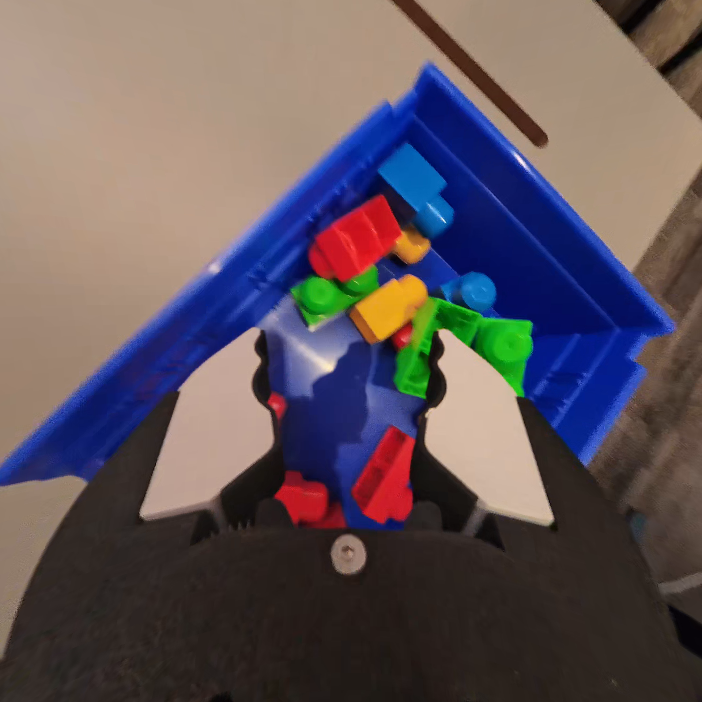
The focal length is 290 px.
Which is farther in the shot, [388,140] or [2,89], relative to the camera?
[2,89]

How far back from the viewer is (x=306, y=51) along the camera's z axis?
25.1 cm

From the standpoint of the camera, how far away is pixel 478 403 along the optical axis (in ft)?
0.283

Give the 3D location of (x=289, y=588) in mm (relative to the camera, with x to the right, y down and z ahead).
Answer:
(-9, 36, 45)

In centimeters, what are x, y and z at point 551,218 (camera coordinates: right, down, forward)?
(12.0, -7.9, 17.6)

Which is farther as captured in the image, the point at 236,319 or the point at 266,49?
the point at 266,49

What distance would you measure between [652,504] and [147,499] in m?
1.791

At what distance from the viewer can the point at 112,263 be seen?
21.6 centimetres

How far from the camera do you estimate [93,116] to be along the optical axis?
21.9cm

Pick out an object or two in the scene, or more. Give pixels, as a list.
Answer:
- green block (416, 361)

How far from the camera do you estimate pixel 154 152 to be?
0.225m

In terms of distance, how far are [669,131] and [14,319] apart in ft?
2.059

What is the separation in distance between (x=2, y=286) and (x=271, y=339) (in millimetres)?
184

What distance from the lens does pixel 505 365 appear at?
18.5cm

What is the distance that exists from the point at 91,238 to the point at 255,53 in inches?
7.82

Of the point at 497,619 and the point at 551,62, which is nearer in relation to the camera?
the point at 497,619

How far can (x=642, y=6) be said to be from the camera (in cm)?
111.4

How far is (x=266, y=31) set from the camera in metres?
0.245
